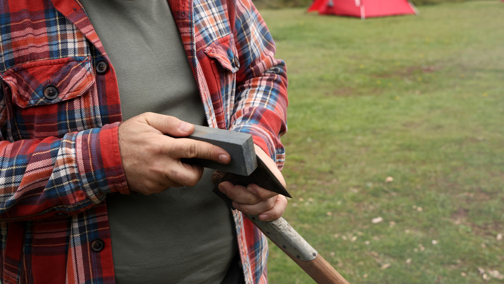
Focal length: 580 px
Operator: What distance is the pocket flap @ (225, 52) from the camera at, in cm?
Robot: 99.9
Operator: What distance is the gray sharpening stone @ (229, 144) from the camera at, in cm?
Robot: 80.5
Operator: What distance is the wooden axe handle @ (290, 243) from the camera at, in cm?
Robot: 95.4
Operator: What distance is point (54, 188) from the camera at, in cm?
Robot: 82.3
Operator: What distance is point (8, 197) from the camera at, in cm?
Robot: 82.2
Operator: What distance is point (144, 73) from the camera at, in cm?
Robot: 91.8
